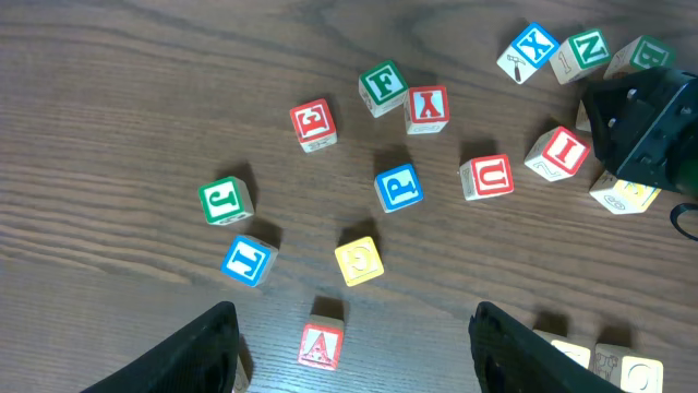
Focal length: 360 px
(1) I'd like the distance from the camera to pixel (x=357, y=67). Use cm. Just the number.
Solution: 31.6
(2) Tell me how far into the scene pixel (x=372, y=119) sits, measured from the camera. Use cm. Just the number.
Solution: 31.0
(3) Can you tell if pixel (x=125, y=174) is more than 20 centimeters away from the camera? Reply YES or NO.
Solution: YES
(4) Estimate how far from the lens pixel (x=568, y=92) is. Use cm. Just the number.
Solution: 31.3
(5) Compute the depth of pixel (x=627, y=207) in camera coordinates. Use cm. Just the number.
Solution: 28.0
(6) How far is pixel (x=497, y=171) located from pixel (x=627, y=207) in cm? Just the number.
Solution: 11.0
(7) Depth to pixel (x=497, y=171), please. Use cm. Just the number.
Solution: 27.5
